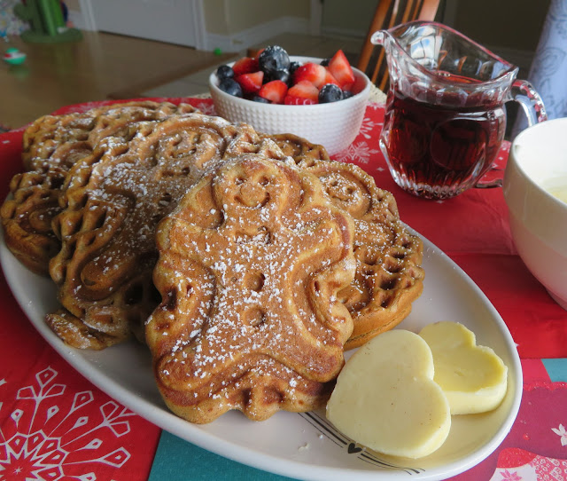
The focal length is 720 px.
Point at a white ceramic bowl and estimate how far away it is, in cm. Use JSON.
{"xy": [299, 118], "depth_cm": 48.9}
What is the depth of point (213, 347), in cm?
32.7
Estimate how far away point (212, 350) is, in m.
0.327
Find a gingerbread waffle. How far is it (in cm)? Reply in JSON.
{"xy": [250, 292], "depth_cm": 33.2}
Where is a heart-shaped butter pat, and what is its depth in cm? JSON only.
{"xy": [392, 397], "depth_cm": 32.0}
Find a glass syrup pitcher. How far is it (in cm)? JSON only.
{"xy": [446, 108], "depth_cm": 43.7}
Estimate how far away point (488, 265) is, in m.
0.432
